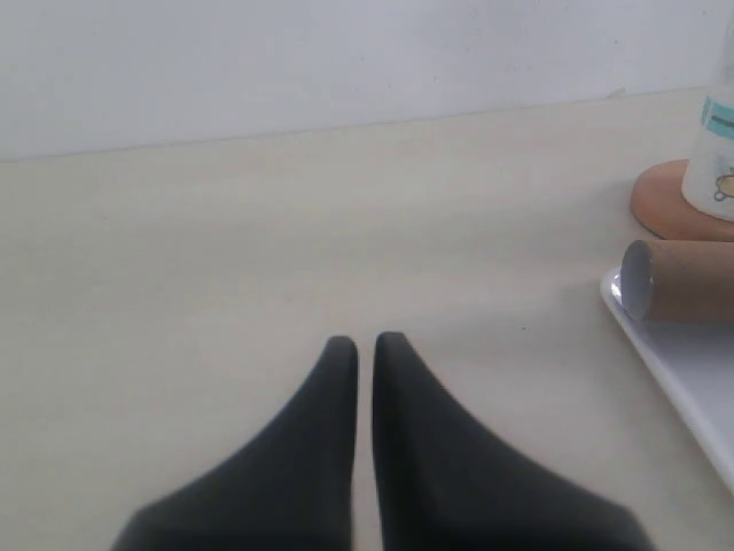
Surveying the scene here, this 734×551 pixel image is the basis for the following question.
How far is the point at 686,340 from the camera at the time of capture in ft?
1.084

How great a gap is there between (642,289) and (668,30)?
1.424 feet

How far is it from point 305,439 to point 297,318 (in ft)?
1.000

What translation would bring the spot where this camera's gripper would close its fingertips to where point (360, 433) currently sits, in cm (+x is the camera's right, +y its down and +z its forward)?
(-0.4, 6.6, 18.2)

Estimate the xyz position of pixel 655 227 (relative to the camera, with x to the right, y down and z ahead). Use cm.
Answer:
(22.2, -1.7, 43.4)

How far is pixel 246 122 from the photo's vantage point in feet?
2.029

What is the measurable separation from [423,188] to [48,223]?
334 millimetres

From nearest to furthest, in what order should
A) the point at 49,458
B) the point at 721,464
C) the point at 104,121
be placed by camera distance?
the point at 721,464
the point at 49,458
the point at 104,121

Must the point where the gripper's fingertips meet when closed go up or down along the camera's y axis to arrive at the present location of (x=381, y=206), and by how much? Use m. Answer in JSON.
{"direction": "up", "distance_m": 0.070}

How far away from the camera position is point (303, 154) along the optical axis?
0.586 metres

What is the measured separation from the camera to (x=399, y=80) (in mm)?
612

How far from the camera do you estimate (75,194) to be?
1.788 ft

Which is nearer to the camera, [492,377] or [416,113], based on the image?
[492,377]

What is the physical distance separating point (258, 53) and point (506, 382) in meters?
0.421

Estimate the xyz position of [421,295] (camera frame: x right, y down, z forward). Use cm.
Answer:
(3.9, 3.1, 38.6)

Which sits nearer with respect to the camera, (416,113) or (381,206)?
(381,206)

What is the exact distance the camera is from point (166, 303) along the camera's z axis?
39.9cm

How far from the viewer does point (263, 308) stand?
0.388 metres

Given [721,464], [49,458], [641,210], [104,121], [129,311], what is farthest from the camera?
[104,121]

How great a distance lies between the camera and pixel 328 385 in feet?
0.302

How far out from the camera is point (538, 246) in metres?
0.424

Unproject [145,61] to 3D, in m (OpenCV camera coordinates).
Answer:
(-0.220, -0.189, 0.570)

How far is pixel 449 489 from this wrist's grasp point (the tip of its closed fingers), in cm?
5.9

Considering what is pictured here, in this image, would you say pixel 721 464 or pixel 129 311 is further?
pixel 129 311

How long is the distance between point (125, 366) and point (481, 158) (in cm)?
36.5

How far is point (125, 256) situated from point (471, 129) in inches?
14.56

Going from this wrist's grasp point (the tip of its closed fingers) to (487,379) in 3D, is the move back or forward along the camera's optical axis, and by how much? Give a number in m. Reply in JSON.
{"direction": "forward", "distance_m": 0.203}
